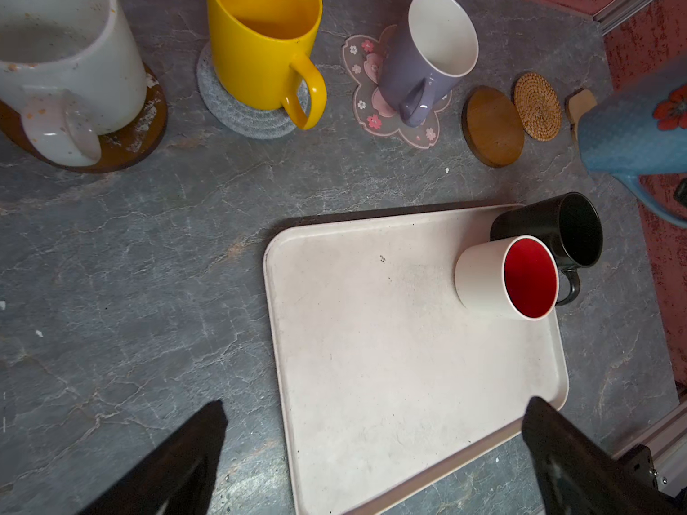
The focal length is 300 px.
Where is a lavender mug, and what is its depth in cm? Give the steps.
Position in the image: (423, 64)
Endpoints: (396, 29), (455, 85)
Size in pixels = √((455 − 396)² + (85 − 29)²) = 81 px
Actual size ≈ 7.9 cm
Distance from the camera = focal length × actual size / size in pixels = 300 × 7.9 / 81 = 29.3 cm
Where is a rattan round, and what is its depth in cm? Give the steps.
Position in the image: (538, 106)
Endpoints: (524, 72), (552, 139)
Size in pixels = √((552 − 524)² + (139 − 72)²) = 73 px
Actual size ≈ 11.1 cm
Distance from the camera = focal length × actual size / size in pixels = 300 × 11.1 / 73 = 45.6 cm
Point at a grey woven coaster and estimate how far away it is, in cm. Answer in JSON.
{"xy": [226, 111], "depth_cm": 29.0}
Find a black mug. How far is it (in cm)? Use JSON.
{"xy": [558, 230], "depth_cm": 32.8}
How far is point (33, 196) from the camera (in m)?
0.231
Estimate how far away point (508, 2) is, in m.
0.501
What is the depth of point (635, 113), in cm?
22.2
